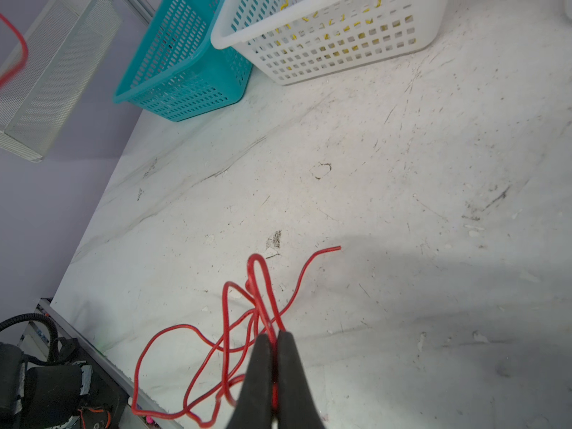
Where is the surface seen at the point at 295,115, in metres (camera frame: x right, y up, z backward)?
(0.012, 0.123, -0.315)

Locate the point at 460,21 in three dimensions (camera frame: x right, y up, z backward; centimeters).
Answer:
(17.5, 18.2, -24.8)

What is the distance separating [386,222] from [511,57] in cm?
16.8

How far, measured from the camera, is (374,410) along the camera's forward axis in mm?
173

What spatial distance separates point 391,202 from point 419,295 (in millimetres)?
73

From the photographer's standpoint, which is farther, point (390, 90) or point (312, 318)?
point (390, 90)

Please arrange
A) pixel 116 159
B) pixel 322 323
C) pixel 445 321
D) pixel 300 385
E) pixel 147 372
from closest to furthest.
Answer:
pixel 300 385 → pixel 445 321 → pixel 322 323 → pixel 147 372 → pixel 116 159

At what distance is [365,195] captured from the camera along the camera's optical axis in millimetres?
231

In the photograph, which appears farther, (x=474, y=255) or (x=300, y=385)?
(x=474, y=255)

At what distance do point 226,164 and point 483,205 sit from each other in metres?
0.29

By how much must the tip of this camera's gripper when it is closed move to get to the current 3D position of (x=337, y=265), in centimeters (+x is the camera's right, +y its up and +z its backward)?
(5.2, 0.6, -12.4)

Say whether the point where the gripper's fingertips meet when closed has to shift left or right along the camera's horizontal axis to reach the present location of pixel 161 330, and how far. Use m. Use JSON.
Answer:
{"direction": "left", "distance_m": 0.149}

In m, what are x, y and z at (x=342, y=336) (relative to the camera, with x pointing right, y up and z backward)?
(0.044, -0.091, -0.197)

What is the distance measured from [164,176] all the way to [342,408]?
1.354 feet

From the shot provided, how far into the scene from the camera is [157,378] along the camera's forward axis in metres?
0.27

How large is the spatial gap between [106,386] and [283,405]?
0.36 m

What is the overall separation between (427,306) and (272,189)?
7.22 inches

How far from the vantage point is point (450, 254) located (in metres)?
0.18

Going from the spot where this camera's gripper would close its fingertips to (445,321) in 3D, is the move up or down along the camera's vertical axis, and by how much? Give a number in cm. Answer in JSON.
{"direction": "down", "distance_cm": 2.0}

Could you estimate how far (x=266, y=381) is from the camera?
7.0 cm

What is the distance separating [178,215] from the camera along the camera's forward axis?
1.195 ft

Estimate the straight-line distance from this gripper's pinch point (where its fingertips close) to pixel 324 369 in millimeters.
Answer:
125

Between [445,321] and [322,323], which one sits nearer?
[445,321]

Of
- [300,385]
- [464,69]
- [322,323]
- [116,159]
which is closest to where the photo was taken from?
[300,385]

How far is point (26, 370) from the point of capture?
26.2cm

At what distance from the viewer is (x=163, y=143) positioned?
47.5 cm

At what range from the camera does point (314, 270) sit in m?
0.23
